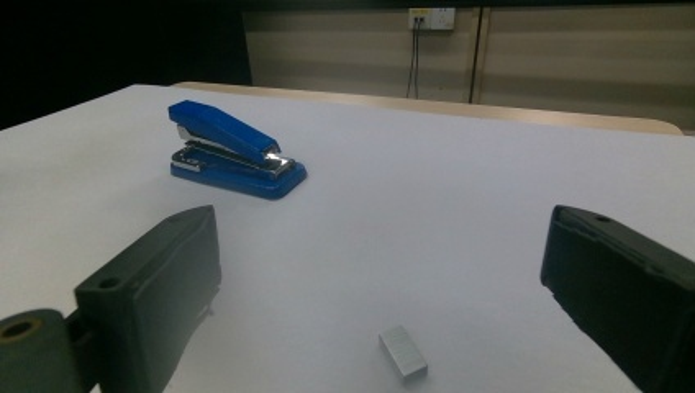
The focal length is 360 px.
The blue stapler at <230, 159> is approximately six centimetres in width.
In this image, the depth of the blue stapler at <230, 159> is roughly thirty-one centimetres.
